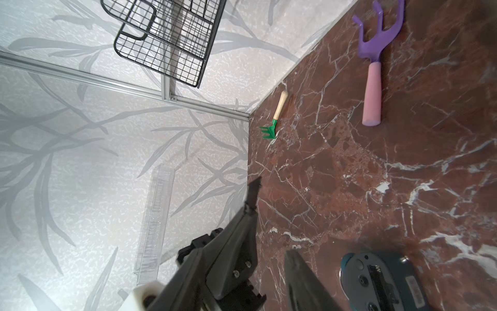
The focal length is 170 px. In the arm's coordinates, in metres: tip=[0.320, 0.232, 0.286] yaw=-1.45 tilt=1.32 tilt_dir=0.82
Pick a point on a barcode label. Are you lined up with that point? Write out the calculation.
Barcode label: at (411, 280)
Going straight down, the gripper lands at: (482, 245)
Gap right in the image ≈ -0.066 m
Gap up in the image ≈ -0.042 m
Image right, in the arm's axes = (cos(yaw), sin(yaw)) = (cos(-1.45), sin(-1.45)) = (0.121, -0.993)
Image up, in the arm's axes = (-sin(yaw), cos(yaw)) = (0.993, 0.121)
Move = gap right * image right + gap up * image up = -0.066 * (0.121, -0.993) + (-0.042) * (0.993, 0.121) = (-0.050, 0.060) m
New position = tip + move = (0.320, 0.232) + (-0.050, 0.060) = (0.270, 0.292) m
Length of the move = sqrt((-0.050)^2 + 0.060^2) = 0.078 m
Lined up (within 0.02 m)? 0.078 >= 0.02, so no
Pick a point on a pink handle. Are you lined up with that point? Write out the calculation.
Pink handle: at (371, 113)
Going straight down, the gripper lands at: (482, 245)
Gap right in the image ≈ -0.053 m
Gap up in the image ≈ 0.183 m
Image right, in the arm's axes = (cos(yaw), sin(yaw)) = (cos(-1.45), sin(-1.45)) = (0.121, -0.993)
Image up, in the arm's axes = (-sin(yaw), cos(yaw)) = (0.993, 0.121)
Move = gap right * image right + gap up * image up = -0.053 * (0.121, -0.993) + 0.183 * (0.993, 0.121) = (0.175, 0.075) m
New position = tip + move = (0.320, 0.232) + (0.175, 0.075) = (0.495, 0.307) m
Length of the move = sqrt(0.175^2 + 0.075^2) = 0.190 m
Lined up (within 0.02 m)? 0.190 >= 0.02, so no
